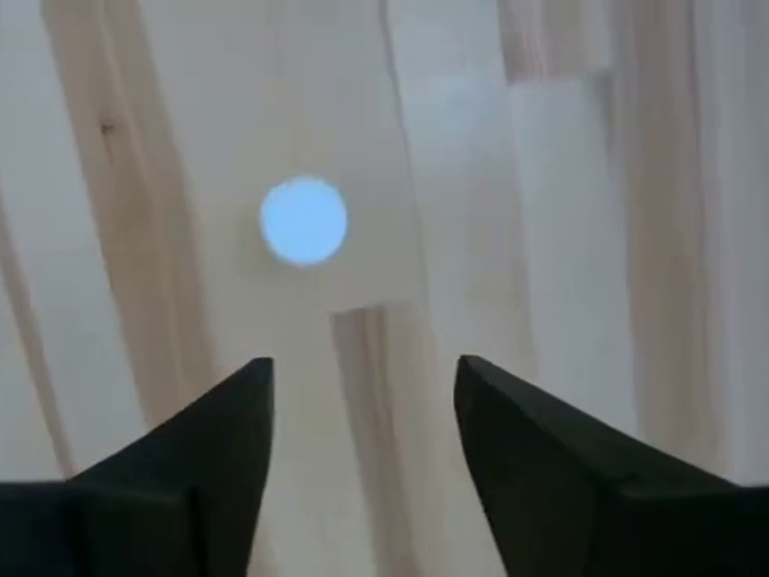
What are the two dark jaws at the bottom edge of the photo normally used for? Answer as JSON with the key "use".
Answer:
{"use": "gripping and holding objects"}
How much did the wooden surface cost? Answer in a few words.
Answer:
Can't tell from the photo
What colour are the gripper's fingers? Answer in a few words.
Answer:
Black
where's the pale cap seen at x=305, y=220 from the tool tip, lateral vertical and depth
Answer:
Shift 0.015 meters to the left, 0.021 meters up and 0.058 meters forward.
